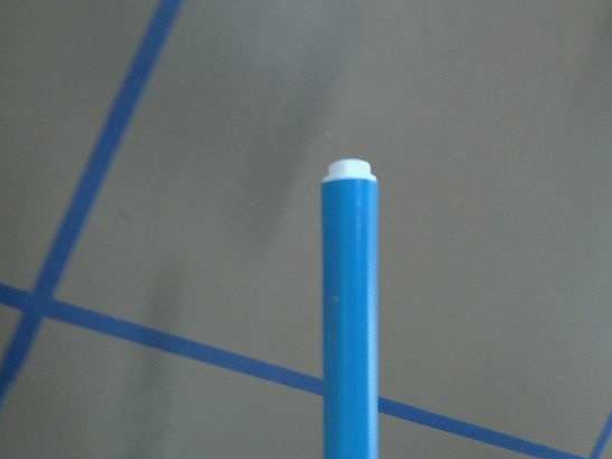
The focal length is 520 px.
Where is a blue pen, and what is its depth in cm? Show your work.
Position in the image: (350, 190)
Edges: (323, 349), (376, 349)
Size in the image = 376 - 323 = 53 px
Real size ≈ 1.3 cm
Depth = focal length × real size / size in the image = 520 × 1.3 / 53 = 12.8 cm
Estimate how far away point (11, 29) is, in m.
0.231
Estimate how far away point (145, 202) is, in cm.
26.2
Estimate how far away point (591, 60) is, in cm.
32.5
